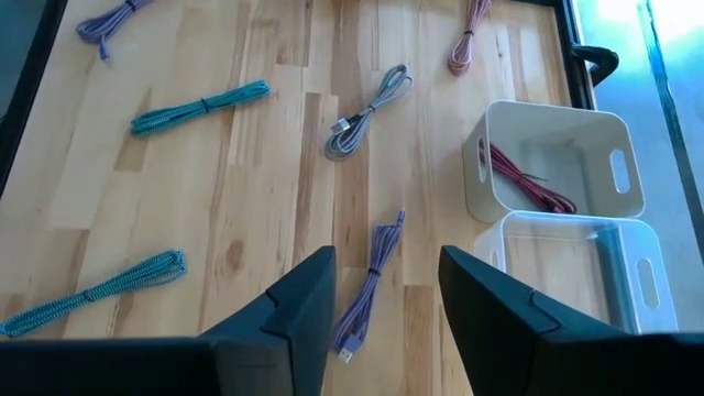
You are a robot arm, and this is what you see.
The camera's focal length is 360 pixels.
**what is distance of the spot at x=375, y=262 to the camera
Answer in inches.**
That's 16.5 inches.

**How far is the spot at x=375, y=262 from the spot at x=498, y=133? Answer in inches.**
My estimate is 9.7 inches.

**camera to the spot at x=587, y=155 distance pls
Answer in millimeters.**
The depth is 503 millimeters.

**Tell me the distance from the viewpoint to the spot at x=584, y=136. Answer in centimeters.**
Maybe 49.0 centimeters.

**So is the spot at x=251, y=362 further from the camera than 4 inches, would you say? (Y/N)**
N

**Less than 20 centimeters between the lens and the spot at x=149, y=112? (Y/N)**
N

